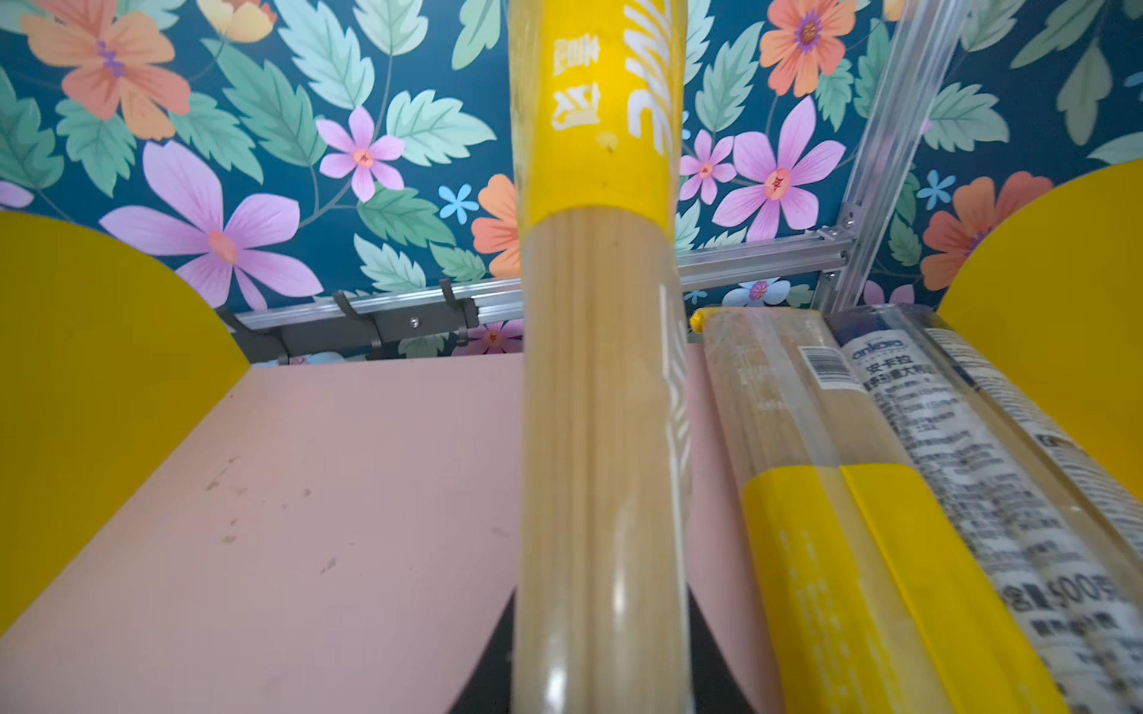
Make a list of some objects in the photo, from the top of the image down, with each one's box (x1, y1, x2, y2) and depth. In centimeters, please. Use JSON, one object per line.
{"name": "clear plastic pasta package", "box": [827, 306, 1143, 713], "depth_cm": 13.1}
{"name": "clear plastic pasta package", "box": [692, 308, 1067, 714], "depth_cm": 12.5}

